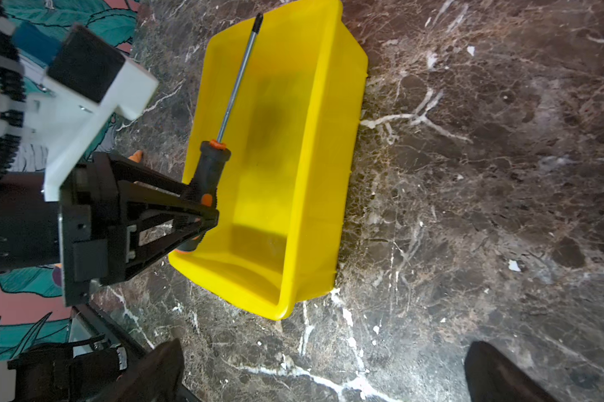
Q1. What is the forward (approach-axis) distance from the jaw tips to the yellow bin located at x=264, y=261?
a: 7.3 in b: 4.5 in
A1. a

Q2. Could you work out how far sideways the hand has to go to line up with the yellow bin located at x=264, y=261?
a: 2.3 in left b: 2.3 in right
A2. a

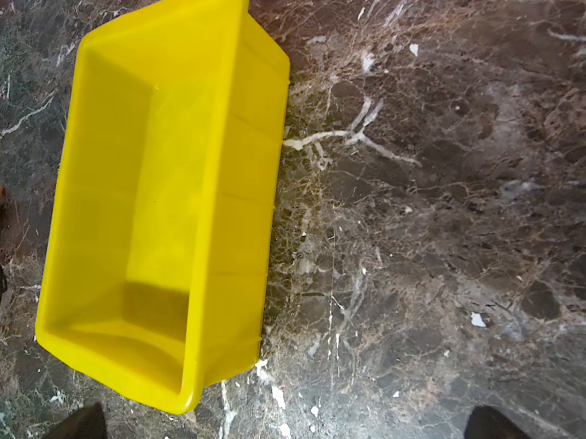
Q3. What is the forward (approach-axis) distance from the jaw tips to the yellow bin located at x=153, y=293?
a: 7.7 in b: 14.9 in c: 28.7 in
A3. a

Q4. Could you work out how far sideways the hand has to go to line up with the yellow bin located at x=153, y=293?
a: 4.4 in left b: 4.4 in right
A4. a

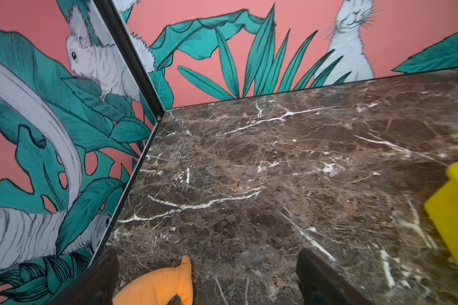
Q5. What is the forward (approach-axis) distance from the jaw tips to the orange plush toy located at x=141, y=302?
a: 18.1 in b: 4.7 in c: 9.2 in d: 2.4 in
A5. d

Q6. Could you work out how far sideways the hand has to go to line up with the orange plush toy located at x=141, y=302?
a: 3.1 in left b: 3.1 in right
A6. a

